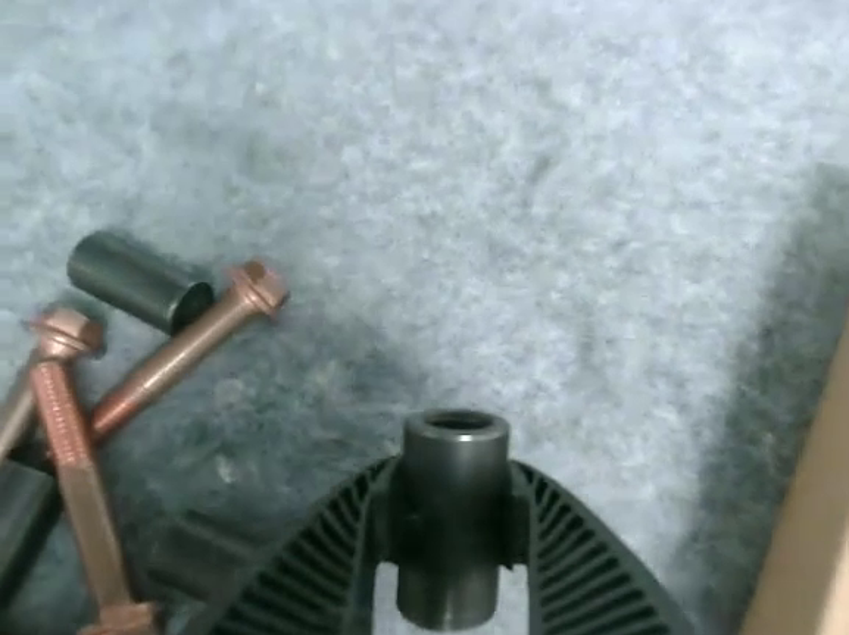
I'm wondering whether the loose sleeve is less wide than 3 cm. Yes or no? yes
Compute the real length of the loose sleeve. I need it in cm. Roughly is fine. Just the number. 4
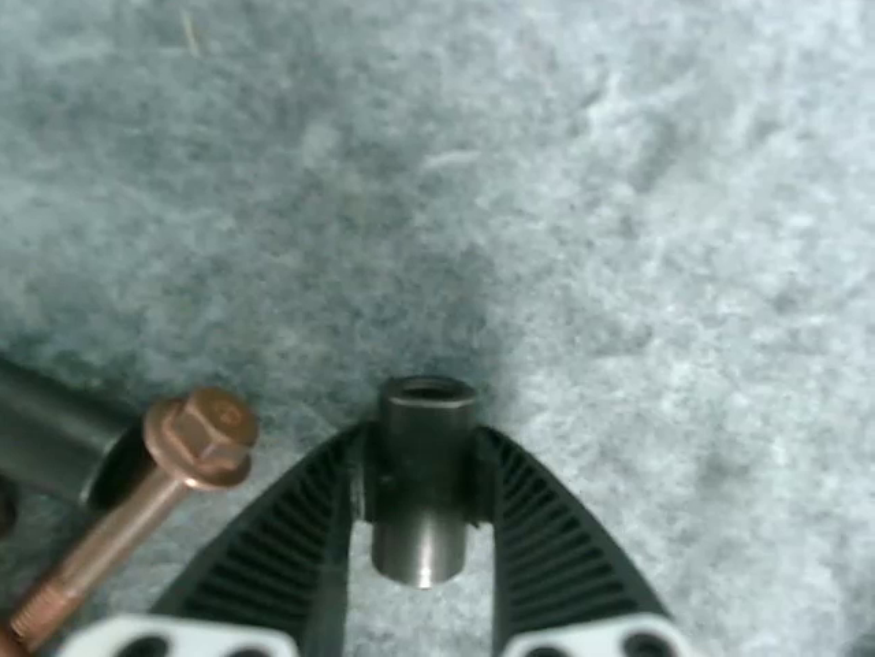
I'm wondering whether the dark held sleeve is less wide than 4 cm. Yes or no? yes
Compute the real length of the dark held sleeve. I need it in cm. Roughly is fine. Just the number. 4
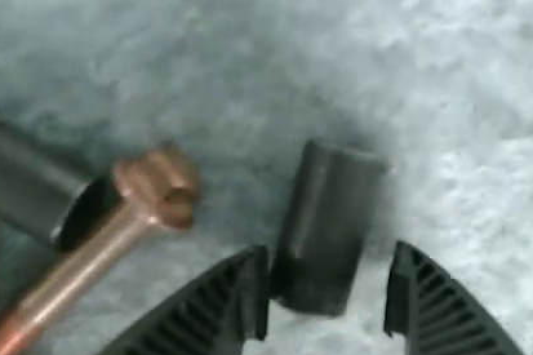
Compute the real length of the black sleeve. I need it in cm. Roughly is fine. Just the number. 3
